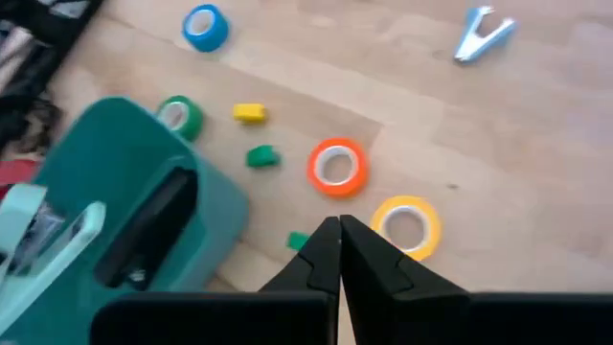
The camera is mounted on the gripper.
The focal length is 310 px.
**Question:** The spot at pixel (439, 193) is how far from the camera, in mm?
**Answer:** 309 mm.

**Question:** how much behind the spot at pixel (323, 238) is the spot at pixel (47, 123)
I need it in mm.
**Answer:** 409 mm.

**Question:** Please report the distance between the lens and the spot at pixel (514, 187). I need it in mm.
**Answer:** 290 mm.

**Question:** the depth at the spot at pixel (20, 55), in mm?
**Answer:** 575 mm.

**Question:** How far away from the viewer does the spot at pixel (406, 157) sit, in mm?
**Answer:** 327 mm.

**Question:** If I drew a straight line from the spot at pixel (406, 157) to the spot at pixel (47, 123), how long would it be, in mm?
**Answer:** 552 mm.

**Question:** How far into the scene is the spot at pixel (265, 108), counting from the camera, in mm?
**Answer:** 395 mm.

